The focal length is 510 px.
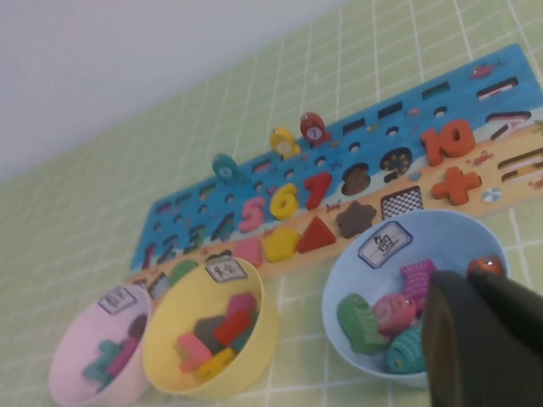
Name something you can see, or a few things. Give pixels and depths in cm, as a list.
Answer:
- light blue bowl (339,292): 35.4 cm

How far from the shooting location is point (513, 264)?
0.331m

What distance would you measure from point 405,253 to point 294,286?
104mm

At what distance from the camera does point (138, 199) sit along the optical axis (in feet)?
2.287

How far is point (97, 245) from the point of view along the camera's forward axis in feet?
2.256

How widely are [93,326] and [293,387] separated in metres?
0.247

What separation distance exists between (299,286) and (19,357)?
397mm

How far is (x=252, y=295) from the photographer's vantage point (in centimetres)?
43.6

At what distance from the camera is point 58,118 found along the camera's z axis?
938 millimetres

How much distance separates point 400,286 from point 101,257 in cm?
42.7

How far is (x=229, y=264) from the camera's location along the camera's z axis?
441mm

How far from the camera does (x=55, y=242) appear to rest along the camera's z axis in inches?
30.29

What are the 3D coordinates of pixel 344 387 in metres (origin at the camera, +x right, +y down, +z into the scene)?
(0.053, 0.120, 0.346)

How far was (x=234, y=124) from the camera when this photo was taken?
0.668 meters

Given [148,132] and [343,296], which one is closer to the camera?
[343,296]

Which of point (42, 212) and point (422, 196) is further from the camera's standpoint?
point (42, 212)

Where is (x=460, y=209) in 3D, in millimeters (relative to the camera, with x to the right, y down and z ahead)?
(143, 0, 376)

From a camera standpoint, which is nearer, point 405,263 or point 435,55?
point 405,263
